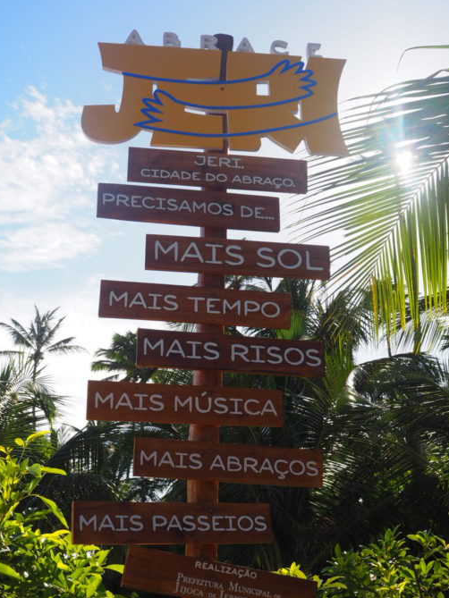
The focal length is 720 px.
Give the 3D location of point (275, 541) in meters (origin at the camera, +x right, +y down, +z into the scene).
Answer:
(0.68, 3.27, 9.46)

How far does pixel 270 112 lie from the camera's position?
4.26 metres

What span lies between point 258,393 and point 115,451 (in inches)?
354

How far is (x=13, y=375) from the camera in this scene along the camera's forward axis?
10606 millimetres

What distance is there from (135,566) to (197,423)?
0.75 metres

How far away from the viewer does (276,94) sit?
4.27 m

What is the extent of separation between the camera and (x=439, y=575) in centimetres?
374

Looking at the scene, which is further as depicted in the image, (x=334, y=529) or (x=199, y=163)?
(x=334, y=529)

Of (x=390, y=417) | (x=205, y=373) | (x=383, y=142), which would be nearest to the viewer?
(x=383, y=142)

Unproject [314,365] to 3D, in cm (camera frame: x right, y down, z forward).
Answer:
(47, 35, 375)

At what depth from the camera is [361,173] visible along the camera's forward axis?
3155mm

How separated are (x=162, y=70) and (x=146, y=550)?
264 cm

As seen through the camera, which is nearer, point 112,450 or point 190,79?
point 190,79

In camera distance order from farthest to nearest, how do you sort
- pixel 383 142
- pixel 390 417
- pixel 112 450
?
1. pixel 112 450
2. pixel 390 417
3. pixel 383 142

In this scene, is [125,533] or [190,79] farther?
[190,79]

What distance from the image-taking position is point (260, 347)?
371 centimetres

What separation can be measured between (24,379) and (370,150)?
847cm

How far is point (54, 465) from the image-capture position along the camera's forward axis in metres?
10.1

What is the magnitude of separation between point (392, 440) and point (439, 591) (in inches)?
220

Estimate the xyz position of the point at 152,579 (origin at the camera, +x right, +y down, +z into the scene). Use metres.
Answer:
(-0.33, 1.30, 3.24)

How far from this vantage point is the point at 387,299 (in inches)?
137

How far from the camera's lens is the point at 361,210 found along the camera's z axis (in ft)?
10.8

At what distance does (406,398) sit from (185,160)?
6.42 metres
